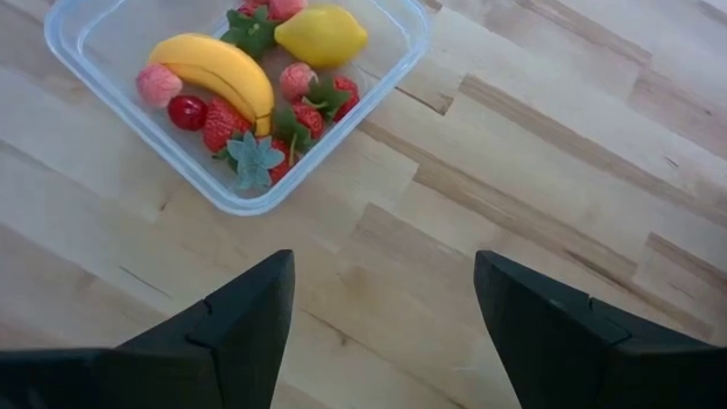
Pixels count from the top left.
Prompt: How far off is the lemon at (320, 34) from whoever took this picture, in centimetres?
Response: 25.3 cm

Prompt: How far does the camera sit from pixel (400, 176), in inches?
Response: 11.1 in

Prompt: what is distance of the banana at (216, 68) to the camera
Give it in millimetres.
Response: 244 mm

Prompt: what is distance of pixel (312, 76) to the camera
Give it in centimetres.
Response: 25.7 cm

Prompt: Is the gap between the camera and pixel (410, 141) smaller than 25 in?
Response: yep

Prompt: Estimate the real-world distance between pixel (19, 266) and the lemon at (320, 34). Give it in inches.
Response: 9.9 in

